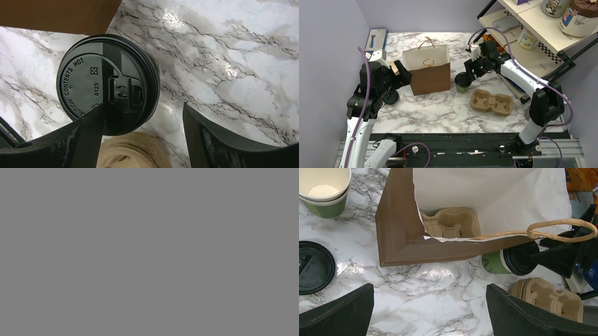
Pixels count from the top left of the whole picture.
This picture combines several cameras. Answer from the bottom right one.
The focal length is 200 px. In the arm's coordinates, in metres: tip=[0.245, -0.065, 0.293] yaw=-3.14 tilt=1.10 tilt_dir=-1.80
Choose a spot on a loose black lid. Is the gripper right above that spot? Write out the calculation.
Loose black lid: pixel (304, 267)
Spot straight below the gripper: (378, 294)
Gap right in the picture ~ -0.131 m
Gap up in the picture ~ 0.044 m
Picture right, in the arm's axes = (cos(yaw), sin(yaw)) = (cos(-3.14), sin(-3.14)) = (-1.000, -0.002)
Picture up, in the arm's axes = (-sin(yaw), cos(yaw)) = (0.002, -1.000)
Move = gap right * picture right + gap up * picture up = -0.131 * (-1.000, -0.002) + 0.044 * (0.002, -1.000) = (0.131, -0.044) m
Goal = tip + move = (0.245, -0.065) + (0.131, -0.044) = (0.376, -0.109) m
Length of the move = sqrt(0.131**2 + (-0.044)**2) = 0.138 m
Lined up (within 0.02 m)? 0.138 >= 0.02, so no
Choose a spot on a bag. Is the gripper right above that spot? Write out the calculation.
Bag: pixel (477, 185)
Spot straight below the gripper: (378, 294)
Gap right in the picture ~ 0.130 m
Gap up in the picture ~ 0.181 m
Picture right, in the arm's axes = (cos(yaw), sin(yaw)) = (cos(-3.14), sin(-3.14)) = (-1.000, -0.002)
Picture up, in the arm's axes = (-sin(yaw), cos(yaw)) = (0.002, -1.000)
Move = gap right * picture right + gap up * picture up = 0.130 * (-1.000, -0.002) + 0.181 * (0.002, -1.000) = (-0.130, -0.181) m
Goal = tip + move = (0.245, -0.065) + (-0.130, -0.181) = (0.115, -0.246) m
Length of the move = sqrt((-0.130)**2 + (-0.181)**2) = 0.223 m
Lined up (within 0.02 m)? 0.223 >= 0.02, so no
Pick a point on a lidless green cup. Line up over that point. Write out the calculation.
Lidless green cup: pixel (314, 178)
Spot straight below the gripper: (378, 294)
Gap right in the picture ~ -0.127 m
Gap up in the picture ~ 0.197 m
Picture right, in the arm's axes = (cos(yaw), sin(yaw)) = (cos(-3.14), sin(-3.14)) = (-1.000, -0.002)
Picture up, in the arm's axes = (-sin(yaw), cos(yaw)) = (0.002, -1.000)
Move = gap right * picture right + gap up * picture up = -0.127 * (-1.000, -0.002) + 0.197 * (0.002, -1.000) = (0.127, -0.197) m
Goal = tip + move = (0.245, -0.065) + (0.127, -0.197) = (0.372, -0.262) m
Length of the move = sqrt(0.127**2 + (-0.197)**2) = 0.234 m
Lined up already (within 0.02 m)? 0.234 >= 0.02, so no
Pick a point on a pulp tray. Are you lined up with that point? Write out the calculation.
Pulp tray: pixel (449, 223)
Spot straight below the gripper: (378, 294)
Gap right in the picture ~ 0.140 m
Gap up in the picture ~ 0.159 m
Picture right, in the arm's axes = (cos(yaw), sin(yaw)) = (cos(-3.14), sin(-3.14)) = (-1.000, -0.002)
Picture up, in the arm's axes = (-sin(yaw), cos(yaw)) = (0.002, -1.000)
Move = gap right * picture right + gap up * picture up = 0.140 * (-1.000, -0.002) + 0.159 * (0.002, -1.000) = (-0.140, -0.159) m
Goal = tip + move = (0.245, -0.065) + (-0.140, -0.159) = (0.105, -0.224) m
Length of the move = sqrt((-0.140)**2 + (-0.159)**2) = 0.212 m
Lined up (within 0.02 m)? 0.212 >= 0.02, so no
